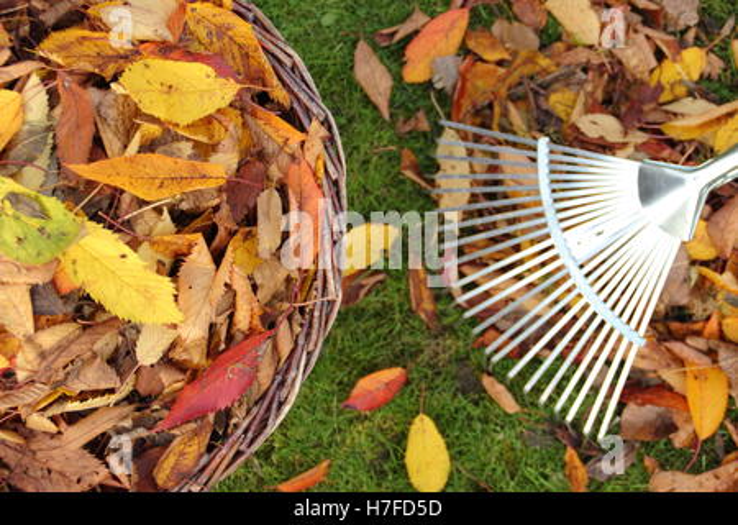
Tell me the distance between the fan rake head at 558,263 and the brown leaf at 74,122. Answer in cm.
roughly 48.7 centimetres
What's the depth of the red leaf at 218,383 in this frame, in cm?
roughly 98.7 centimetres
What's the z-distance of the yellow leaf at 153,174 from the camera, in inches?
roughly 37.0 inches
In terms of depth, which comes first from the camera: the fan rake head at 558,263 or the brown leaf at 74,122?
the brown leaf
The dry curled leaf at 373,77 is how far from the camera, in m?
roughly 1.234 metres
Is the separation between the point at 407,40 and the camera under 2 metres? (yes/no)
yes
